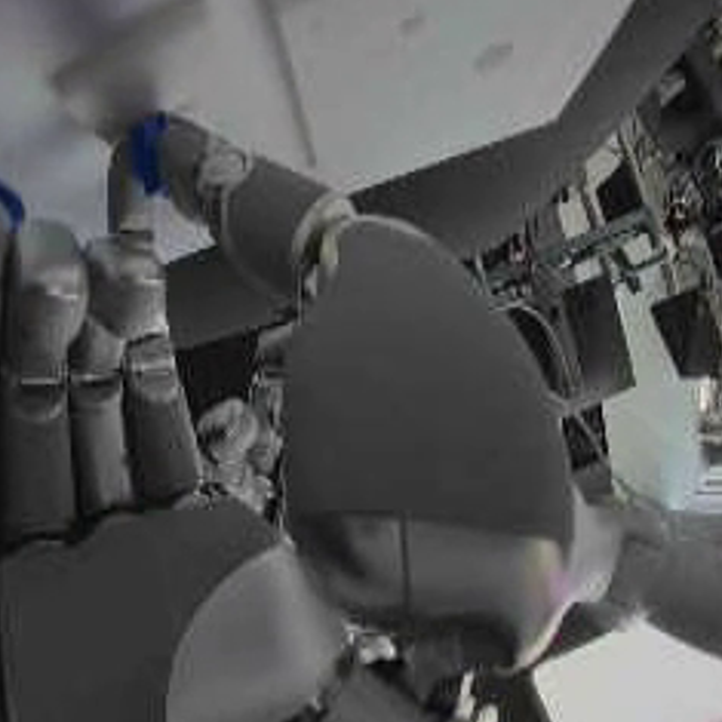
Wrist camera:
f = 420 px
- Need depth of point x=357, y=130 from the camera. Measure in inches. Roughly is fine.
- The camera is 7 in from point x=357, y=130.
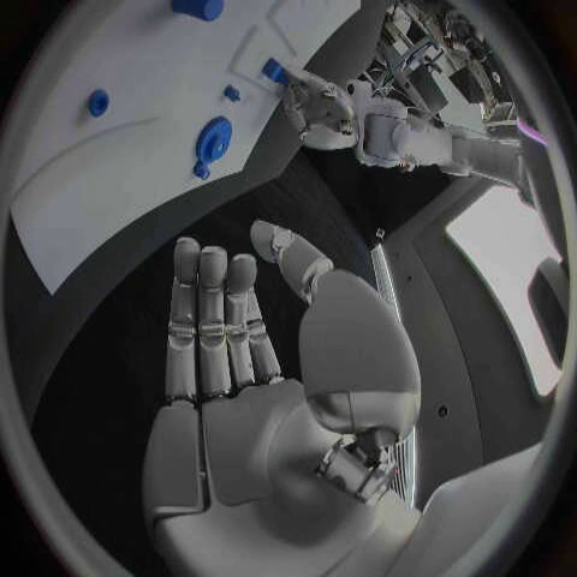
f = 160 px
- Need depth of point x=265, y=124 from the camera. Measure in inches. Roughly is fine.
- The camera is 11 in from point x=265, y=124.
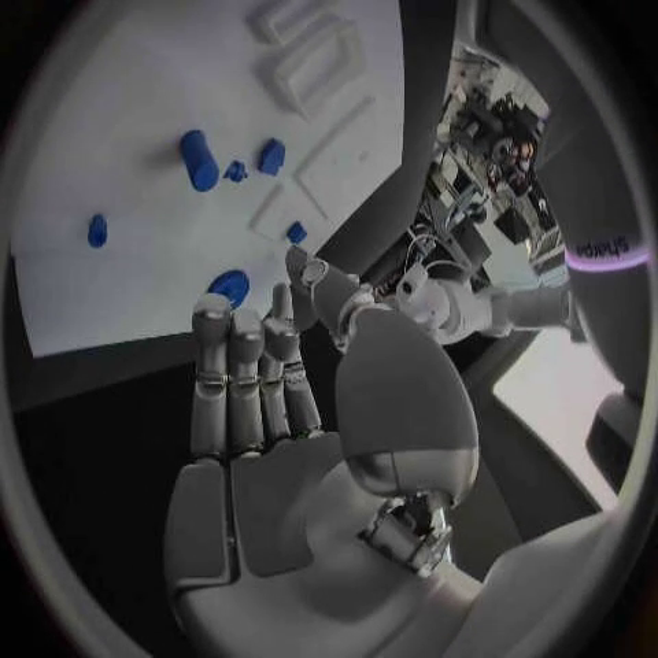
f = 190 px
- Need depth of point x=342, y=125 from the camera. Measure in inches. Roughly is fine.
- The camera is 6 in from point x=342, y=125.
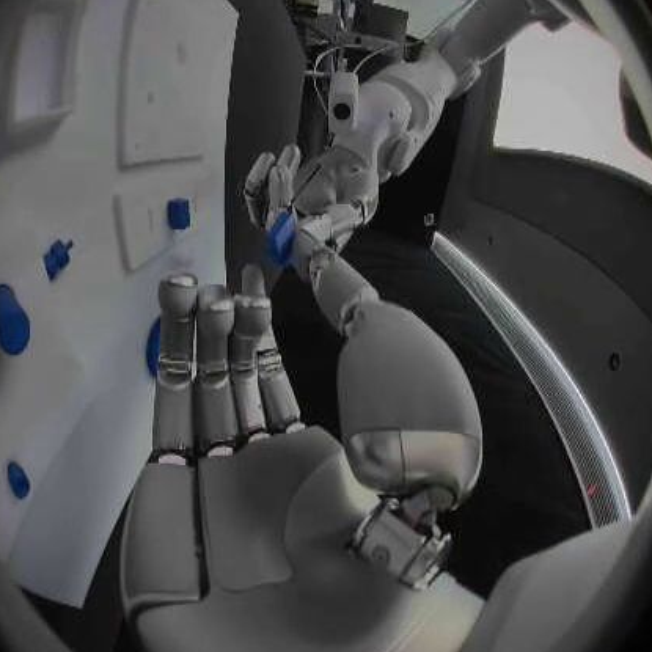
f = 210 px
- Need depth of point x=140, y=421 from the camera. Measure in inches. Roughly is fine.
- The camera is 6 in from point x=140, y=421.
